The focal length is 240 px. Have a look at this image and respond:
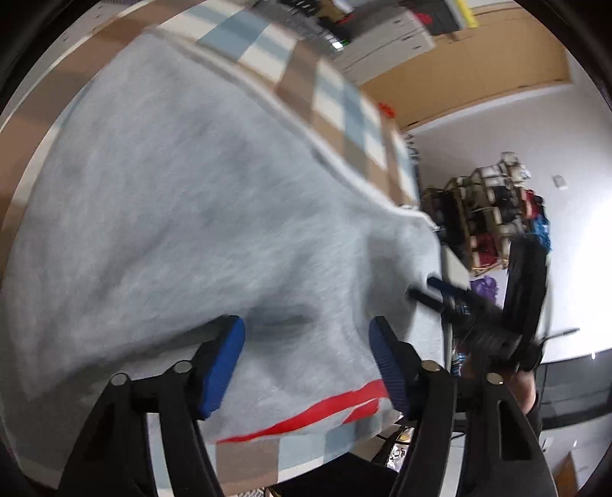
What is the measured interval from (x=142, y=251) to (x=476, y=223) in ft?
4.612

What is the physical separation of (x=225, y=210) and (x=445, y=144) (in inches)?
76.80

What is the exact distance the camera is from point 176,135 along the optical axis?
12.7cm

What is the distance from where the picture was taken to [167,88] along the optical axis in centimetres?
12.1

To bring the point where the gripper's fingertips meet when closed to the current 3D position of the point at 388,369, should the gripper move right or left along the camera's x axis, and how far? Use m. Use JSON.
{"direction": "right", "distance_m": 0.038}

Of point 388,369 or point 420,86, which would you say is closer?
point 388,369

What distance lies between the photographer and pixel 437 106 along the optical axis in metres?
1.322

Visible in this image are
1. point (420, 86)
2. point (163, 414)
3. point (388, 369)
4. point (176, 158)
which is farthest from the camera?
point (420, 86)

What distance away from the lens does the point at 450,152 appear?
1.405m

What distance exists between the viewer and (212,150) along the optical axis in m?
0.144

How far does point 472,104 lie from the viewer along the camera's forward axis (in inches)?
46.05

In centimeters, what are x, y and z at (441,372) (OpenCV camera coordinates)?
(5.3, 4.2, 7.2)

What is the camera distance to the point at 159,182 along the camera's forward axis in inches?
4.64

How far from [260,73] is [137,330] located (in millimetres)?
269

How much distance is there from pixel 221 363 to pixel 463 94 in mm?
2091

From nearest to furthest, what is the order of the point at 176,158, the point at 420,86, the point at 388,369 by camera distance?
the point at 388,369 < the point at 176,158 < the point at 420,86

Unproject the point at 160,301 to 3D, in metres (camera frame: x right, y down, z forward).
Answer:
(-0.077, 0.021, 0.109)

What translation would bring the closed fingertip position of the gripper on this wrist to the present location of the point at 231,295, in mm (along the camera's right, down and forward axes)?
(-44, -15, 9)

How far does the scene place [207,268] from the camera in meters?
0.131

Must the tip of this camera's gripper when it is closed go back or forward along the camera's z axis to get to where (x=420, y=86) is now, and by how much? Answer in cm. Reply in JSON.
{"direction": "forward", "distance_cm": 107.1}

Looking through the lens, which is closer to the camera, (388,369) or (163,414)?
(163,414)

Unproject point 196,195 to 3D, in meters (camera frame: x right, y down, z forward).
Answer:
(-0.067, -0.043, 0.134)

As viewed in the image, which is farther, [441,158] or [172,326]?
[441,158]

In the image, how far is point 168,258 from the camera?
116 millimetres

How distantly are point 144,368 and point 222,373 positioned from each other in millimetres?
54

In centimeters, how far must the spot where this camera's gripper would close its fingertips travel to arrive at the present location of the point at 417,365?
6.8
